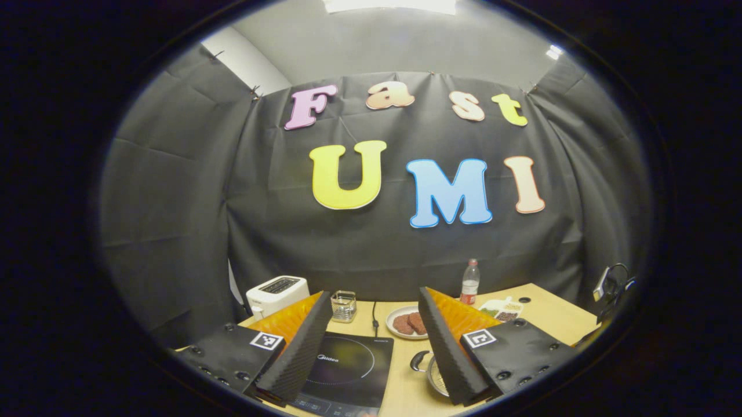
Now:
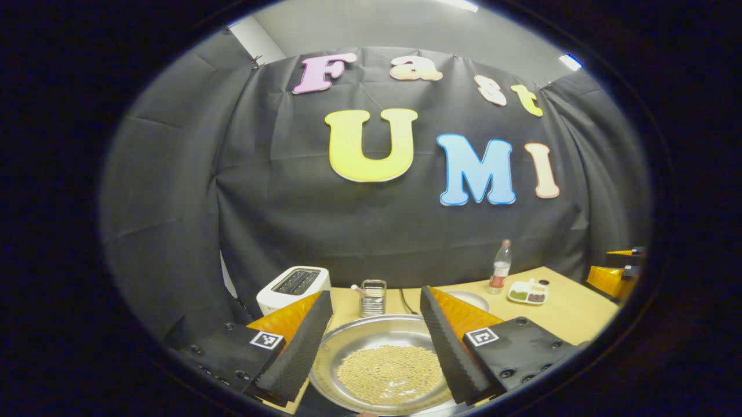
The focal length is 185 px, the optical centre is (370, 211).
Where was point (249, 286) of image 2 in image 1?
hidden
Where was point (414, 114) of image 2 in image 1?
[383, 145]
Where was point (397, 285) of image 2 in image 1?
[372, 297]
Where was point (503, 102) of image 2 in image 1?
[480, 117]
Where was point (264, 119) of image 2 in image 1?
[262, 153]
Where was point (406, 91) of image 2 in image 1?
[379, 120]
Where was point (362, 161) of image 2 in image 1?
[338, 192]
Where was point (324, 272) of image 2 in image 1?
[302, 281]
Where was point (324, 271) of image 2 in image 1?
[303, 280]
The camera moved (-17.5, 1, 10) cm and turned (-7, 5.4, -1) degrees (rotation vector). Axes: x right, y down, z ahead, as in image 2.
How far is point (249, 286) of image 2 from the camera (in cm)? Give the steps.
Same point in image 1: hidden, so can't triangulate
Estimated depth ~ 67.3 cm
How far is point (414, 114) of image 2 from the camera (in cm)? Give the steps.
Same point in image 1: (383, 145)
Lens distortion: too large to triangulate
Estimated depth ~ 64.5 cm
